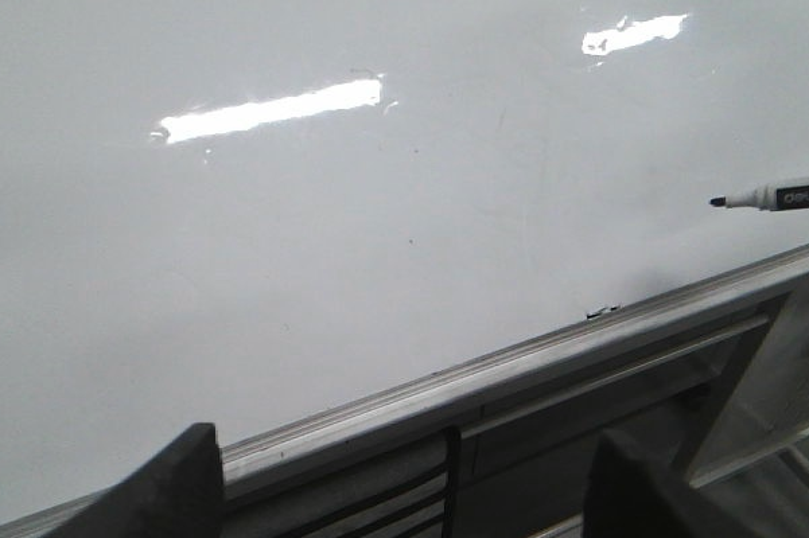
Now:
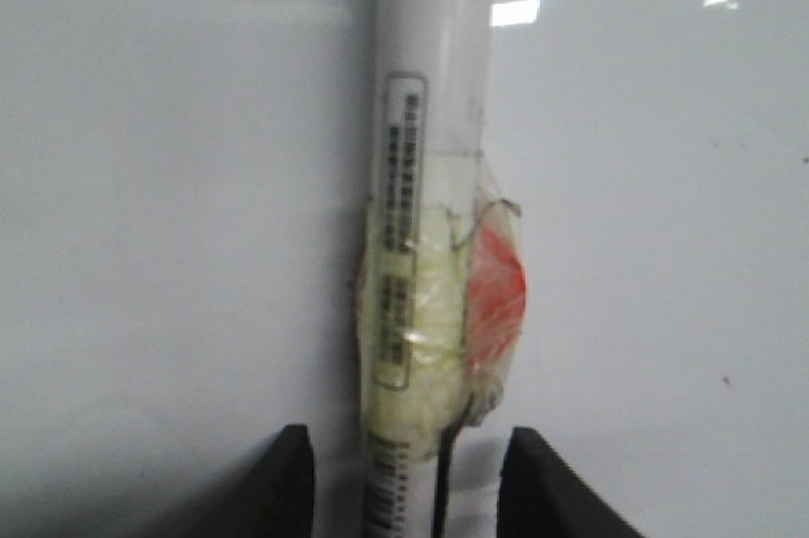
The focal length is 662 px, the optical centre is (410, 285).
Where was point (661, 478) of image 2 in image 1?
[397, 285]
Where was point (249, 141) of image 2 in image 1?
[209, 161]
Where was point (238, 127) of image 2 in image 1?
[204, 156]
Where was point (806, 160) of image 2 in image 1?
[420, 148]
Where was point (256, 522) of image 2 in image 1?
on the gripper
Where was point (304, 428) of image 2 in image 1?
on the gripper
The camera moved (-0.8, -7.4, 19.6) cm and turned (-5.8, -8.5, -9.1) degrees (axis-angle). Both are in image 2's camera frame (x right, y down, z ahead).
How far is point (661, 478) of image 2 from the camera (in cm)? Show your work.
Match in image 1: (397, 285)
Lens distortion: small
Without the rotation = (397, 285) rotated by (5.8, 8.5, 9.1) degrees = (501, 223)
Disparity in y = 223 - 478 = -255 px
Pixels from centre = 223 - 285 = -62 px
Depth = (focal length * move down - pixels from centre * move ahead) / disparity = (662 * (-7.4) - (-62) * 19.6) / (-255) = (-4898.8 - (-1215.2)) / (-255) = -3683.6 / (-255) = 14.4 cm
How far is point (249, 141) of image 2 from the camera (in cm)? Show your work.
Match in image 1: (209, 161)
Lens distortion: small
Without the rotation = (209, 161) rotated by (5.8, 8.5, 9.1) degrees = (335, 73)
Disparity in x = 335 - 249 = 86 px
Pixels from centre = 335 - 410 = -75 px
Depth = (focal length * move right - pixels from centre * move ahead) / disparity = (662 * (-0.8) - (-75) * 19.6) / 86 = (-529.6 - (-1470)) / 86 = 940.4 / 86 = 10.9 cm
